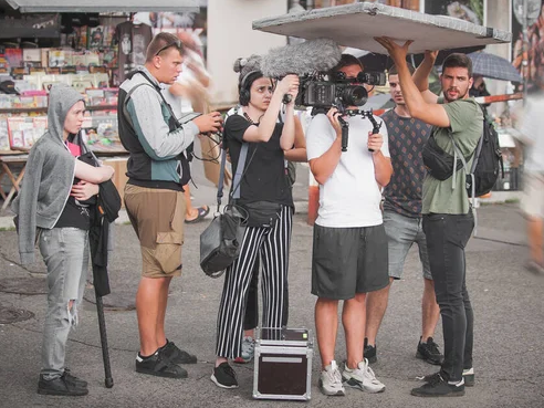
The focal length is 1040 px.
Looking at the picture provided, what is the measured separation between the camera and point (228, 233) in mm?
6217

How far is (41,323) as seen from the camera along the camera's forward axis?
7.70 meters

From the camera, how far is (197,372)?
6.60 meters

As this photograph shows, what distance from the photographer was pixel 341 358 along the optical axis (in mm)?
6964

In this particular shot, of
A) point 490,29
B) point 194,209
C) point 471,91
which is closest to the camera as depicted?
point 490,29

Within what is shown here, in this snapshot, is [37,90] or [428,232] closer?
[428,232]

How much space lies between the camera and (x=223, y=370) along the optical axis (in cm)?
632

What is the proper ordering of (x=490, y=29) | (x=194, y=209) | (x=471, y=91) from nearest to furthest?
(x=490, y=29) → (x=194, y=209) → (x=471, y=91)

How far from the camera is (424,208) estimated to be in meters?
6.29

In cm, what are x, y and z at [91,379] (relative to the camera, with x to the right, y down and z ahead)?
(-110, 107, 638)

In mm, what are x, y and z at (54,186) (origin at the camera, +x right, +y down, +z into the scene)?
(-1240, -101, 5953)

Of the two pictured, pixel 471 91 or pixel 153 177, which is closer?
pixel 153 177

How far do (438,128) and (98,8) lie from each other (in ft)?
22.6

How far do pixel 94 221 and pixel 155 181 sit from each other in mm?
477

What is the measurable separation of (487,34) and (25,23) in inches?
326

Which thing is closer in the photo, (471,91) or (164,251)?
(164,251)

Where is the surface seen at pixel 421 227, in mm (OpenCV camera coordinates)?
(989, 153, 6877)

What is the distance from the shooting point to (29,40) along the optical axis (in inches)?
524

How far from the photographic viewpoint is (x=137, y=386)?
6265mm

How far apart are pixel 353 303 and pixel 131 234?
17.9 feet

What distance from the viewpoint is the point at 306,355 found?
19.7 feet

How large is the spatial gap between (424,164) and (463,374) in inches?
51.7

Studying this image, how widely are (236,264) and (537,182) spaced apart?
4434mm
